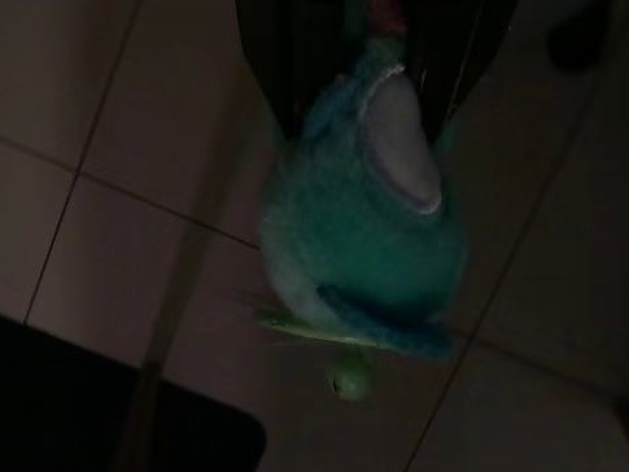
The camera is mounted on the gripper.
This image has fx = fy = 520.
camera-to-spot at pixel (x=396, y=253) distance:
0.08 m
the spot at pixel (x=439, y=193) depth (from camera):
0.08 m
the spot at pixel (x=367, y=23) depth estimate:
0.08 m
